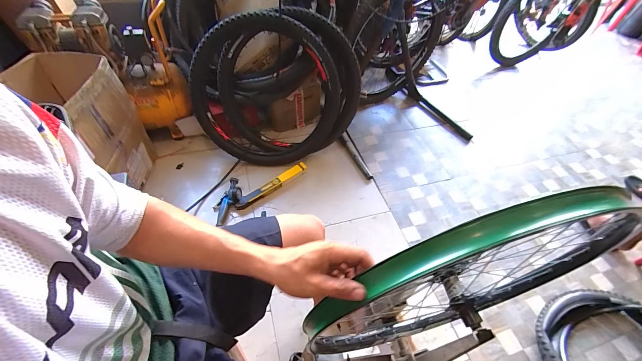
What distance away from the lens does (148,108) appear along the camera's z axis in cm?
128.6

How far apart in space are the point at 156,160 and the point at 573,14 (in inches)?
77.07

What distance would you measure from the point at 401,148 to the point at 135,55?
1356mm

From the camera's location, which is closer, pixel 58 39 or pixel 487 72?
pixel 58 39

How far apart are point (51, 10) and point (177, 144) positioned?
0.663m

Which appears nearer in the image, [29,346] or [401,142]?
[29,346]

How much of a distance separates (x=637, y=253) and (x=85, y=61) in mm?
2372

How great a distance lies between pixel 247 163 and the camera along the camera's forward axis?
140.0 cm

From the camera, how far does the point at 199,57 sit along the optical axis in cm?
126.1

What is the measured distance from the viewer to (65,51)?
3.289 ft

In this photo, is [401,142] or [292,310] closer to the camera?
[292,310]

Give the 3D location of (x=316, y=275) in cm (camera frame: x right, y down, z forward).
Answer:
(-0.5, 11.5, 33.6)

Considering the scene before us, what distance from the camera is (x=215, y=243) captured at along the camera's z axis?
1.222 ft

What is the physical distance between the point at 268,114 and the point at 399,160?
0.729 m

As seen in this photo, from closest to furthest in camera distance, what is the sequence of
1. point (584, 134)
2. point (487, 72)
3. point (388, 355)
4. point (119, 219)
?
point (119, 219), point (388, 355), point (584, 134), point (487, 72)

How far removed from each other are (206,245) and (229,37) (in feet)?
3.540

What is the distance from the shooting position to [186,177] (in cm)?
136.5

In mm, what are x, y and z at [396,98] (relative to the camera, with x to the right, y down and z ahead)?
(499, -541, 1846)

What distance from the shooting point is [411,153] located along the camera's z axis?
1.542 meters

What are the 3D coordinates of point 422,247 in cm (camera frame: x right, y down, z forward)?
(11.5, 7.7, 31.8)

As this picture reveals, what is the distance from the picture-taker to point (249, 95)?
1.341m

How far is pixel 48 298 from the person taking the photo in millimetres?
225

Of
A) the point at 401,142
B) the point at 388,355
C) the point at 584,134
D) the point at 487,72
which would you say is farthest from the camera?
the point at 487,72
